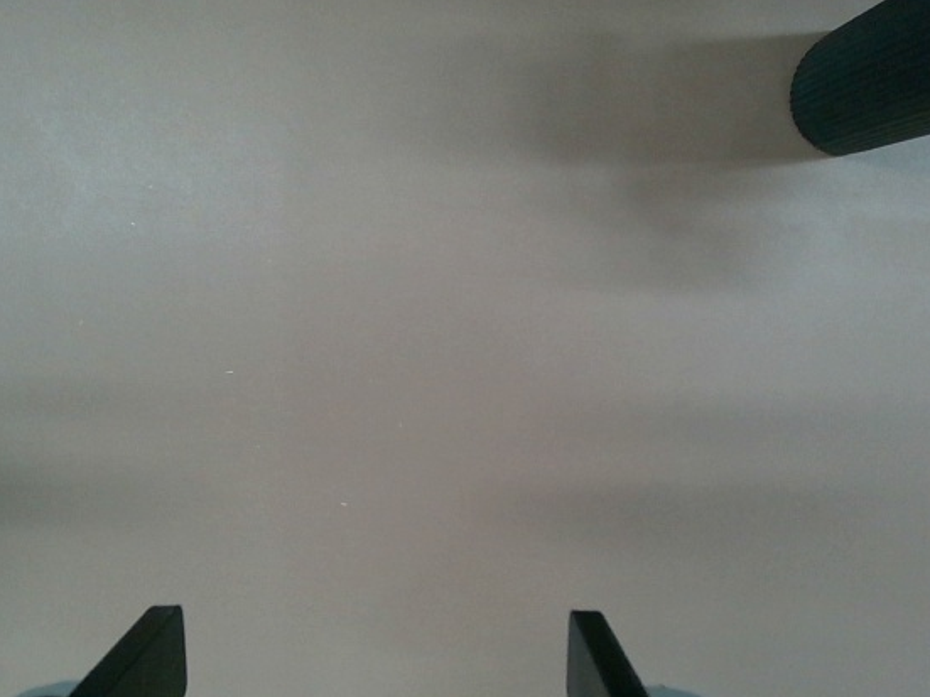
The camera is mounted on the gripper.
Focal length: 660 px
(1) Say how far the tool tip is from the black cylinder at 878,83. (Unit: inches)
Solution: ~17.6 in
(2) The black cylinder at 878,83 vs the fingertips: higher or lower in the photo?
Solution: higher
